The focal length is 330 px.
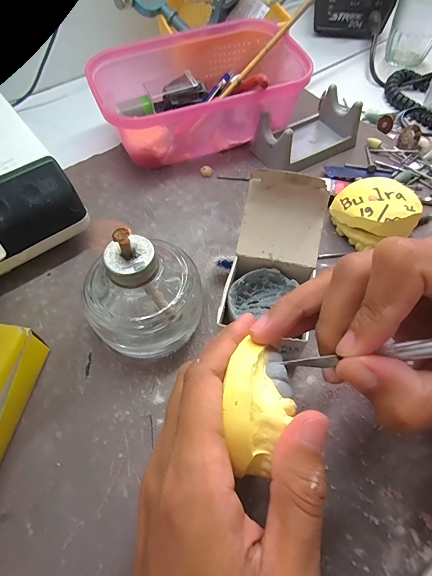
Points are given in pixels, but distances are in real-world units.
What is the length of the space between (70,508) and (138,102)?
0.338m

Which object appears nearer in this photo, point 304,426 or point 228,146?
point 304,426

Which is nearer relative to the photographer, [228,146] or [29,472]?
[29,472]

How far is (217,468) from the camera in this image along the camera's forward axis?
0.116 m

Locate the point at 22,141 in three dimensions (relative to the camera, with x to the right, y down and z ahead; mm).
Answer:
(-141, -107, 238)

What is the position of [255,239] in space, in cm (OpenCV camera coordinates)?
(2.7, -3.3, 22.0)

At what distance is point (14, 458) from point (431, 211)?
0.361 meters

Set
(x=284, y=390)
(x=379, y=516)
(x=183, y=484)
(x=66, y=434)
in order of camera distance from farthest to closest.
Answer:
1. (x=66, y=434)
2. (x=379, y=516)
3. (x=284, y=390)
4. (x=183, y=484)

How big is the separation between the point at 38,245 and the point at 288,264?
182mm

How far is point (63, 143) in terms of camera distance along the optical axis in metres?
0.419

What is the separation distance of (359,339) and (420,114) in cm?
34.7

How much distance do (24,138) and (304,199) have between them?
8.17 inches

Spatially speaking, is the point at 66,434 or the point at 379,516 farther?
the point at 66,434

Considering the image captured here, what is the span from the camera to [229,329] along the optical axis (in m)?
0.156

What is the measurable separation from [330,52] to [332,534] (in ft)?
1.906

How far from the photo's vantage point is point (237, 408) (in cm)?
13.1

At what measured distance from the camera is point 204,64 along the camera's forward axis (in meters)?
0.353

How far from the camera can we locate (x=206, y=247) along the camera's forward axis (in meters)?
0.270

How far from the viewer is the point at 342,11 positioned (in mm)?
445

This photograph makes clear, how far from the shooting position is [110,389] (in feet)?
0.684

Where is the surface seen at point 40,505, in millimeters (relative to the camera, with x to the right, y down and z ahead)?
(-95, 117, 176)

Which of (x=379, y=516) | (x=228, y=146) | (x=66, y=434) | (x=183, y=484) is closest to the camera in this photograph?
(x=183, y=484)

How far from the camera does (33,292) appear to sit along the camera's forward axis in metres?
0.249
